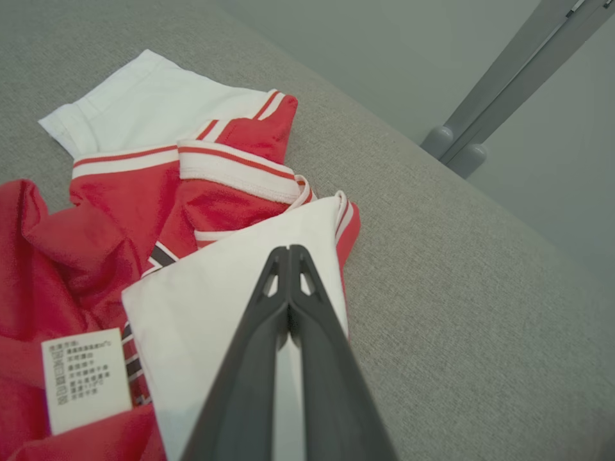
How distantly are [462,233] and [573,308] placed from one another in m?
0.092

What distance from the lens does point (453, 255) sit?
227 millimetres

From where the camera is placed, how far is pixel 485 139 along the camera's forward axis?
1.716 ft

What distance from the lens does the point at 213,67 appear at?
244 mm

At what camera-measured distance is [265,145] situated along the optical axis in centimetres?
19.1

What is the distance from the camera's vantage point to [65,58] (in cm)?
20.4

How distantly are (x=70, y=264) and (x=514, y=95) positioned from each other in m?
0.554

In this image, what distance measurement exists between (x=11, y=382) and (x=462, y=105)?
0.588 meters

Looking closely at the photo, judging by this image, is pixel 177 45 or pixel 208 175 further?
pixel 177 45

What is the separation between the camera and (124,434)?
9.7 centimetres

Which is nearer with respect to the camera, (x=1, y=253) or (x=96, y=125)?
(x=1, y=253)

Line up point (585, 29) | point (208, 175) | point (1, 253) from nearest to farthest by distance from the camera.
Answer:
point (1, 253) < point (208, 175) < point (585, 29)

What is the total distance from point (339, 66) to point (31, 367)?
23.02 inches

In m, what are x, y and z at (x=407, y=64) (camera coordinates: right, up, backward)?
(0.153, 0.255, -0.496)

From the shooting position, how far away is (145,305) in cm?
12.8

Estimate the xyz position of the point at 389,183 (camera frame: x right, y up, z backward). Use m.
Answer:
(0.062, 0.036, -0.245)

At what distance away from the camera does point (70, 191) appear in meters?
0.153

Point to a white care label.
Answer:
(85,378)
